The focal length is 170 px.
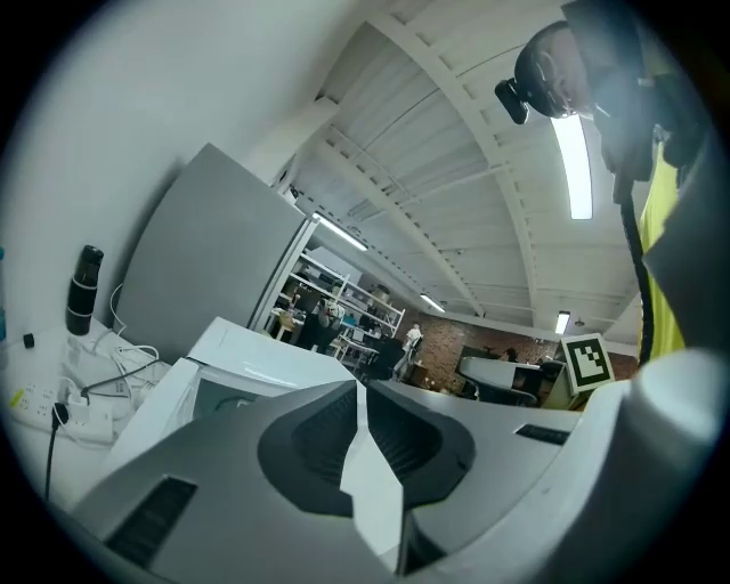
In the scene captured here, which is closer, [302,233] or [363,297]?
[302,233]

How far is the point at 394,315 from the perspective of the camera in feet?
15.12

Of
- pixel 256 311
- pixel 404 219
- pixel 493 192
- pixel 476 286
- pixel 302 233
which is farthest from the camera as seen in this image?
pixel 476 286

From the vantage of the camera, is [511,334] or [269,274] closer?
[269,274]

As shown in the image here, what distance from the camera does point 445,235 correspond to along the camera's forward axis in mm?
2545

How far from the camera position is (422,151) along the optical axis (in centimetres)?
143.7

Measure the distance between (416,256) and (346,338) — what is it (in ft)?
7.64

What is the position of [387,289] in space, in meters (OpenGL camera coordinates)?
(0.586, 0.088, -4.578)

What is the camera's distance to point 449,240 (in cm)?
259.7

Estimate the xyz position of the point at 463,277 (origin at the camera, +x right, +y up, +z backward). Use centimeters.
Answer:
(215.6, 32.3, -347.8)

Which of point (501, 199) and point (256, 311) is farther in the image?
point (501, 199)

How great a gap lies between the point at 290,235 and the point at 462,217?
2253mm

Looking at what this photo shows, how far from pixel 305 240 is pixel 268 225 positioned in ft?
0.52

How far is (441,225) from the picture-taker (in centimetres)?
236.7

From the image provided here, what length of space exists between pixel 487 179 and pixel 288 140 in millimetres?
1894

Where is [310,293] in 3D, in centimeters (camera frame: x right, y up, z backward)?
(-95.2, -2.3, -293.0)

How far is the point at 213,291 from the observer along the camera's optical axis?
1.627 ft

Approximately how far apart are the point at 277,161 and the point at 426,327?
5.35 m

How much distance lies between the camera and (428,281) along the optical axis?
448.1 centimetres

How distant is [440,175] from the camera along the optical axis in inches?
63.51

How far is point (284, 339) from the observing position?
7.250 feet

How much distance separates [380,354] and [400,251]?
223.8 cm

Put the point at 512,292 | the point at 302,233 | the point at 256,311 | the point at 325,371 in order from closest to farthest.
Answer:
the point at 325,371
the point at 256,311
the point at 302,233
the point at 512,292
